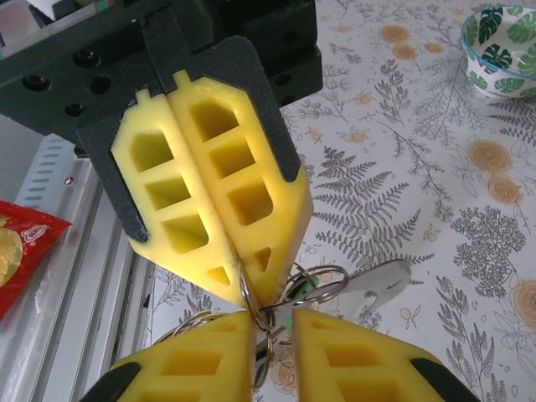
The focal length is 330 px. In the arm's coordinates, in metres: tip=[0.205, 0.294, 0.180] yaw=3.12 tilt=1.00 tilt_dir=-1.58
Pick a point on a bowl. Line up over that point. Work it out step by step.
Bowl: at (497, 33)
Spot straight below the gripper: (278, 372)
Error right in the picture ~ 0.263 m
Error up in the picture ~ 0.339 m
Picture right, in the arm's axes = (cos(yaw), sin(yaw)) = (cos(3.12), sin(3.12)) = (-1.000, 0.022)
Picture up, in the arm's axes = (-sin(yaw), cos(yaw)) = (-0.022, -1.000)
Move = error right * picture right + error up * picture up = 0.263 * (-1.000, 0.022) + 0.339 * (-0.022, -1.000) = (-0.270, -0.333) m
Target = tip + move = (0.205, 0.294) + (-0.270, -0.333) = (-0.065, -0.039) m
Length of the move = sqrt((-0.270)**2 + (-0.333)**2) = 0.429 m
Lined up before the move (within 0.02 m)? 0.429 >= 0.02, so no
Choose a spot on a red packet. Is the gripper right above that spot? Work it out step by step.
Red packet: at (28, 230)
Spot straight below the gripper: (278, 372)
Error right in the picture ~ -0.212 m
Error up in the picture ~ 0.109 m
Picture right, in the arm's axes = (cos(yaw), sin(yaw)) = (cos(3.12), sin(3.12)) = (-1.000, 0.022)
Picture up, in the arm's axes = (-sin(yaw), cos(yaw)) = (-0.022, -1.000)
Move = error right * picture right + error up * picture up = -0.212 * (-1.000, 0.022) + 0.109 * (-0.022, -1.000) = (0.210, -0.114) m
Target = tip + move = (0.205, 0.294) + (0.210, -0.114) = (0.415, 0.180) m
Length of the move = sqrt(0.210**2 + (-0.114)**2) = 0.239 m
Lined up (within 0.02 m)? 0.239 >= 0.02, so no
